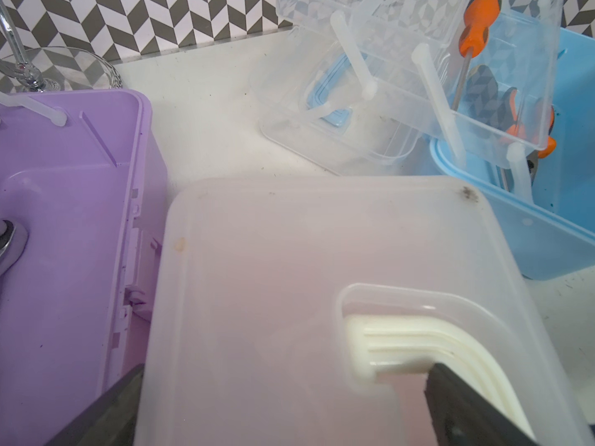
**Question:** What is the forward (approach-axis) distance from the jaw tips to the lid at (283,256)? Measure in cm.
**Answer:** 3.2 centimetres.

**Question:** What left-right shift would put the TCP in line with the lid at (283,256)? Measure in cm.
**Answer:** Right by 0.6 centimetres.

**Question:** Tell me whether the hand should shift up or down, as the wrist camera sees it, to point at the lid at (283,256).
**Answer:** Up.

